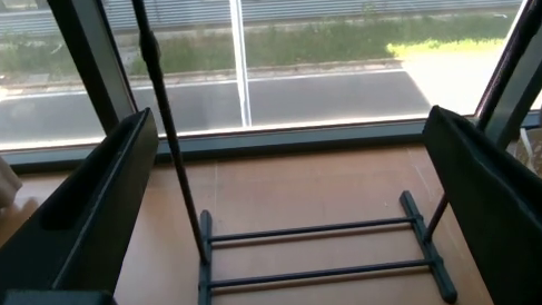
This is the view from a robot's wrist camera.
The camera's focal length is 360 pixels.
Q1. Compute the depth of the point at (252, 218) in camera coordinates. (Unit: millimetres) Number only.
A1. 749

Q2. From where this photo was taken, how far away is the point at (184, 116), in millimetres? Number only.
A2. 905

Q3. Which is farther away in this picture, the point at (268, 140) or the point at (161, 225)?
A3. point at (268, 140)

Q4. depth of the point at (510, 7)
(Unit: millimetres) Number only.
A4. 808

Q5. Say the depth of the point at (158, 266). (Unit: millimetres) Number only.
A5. 656

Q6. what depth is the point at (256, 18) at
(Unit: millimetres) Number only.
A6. 748

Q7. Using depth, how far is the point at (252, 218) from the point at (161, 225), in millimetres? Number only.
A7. 180

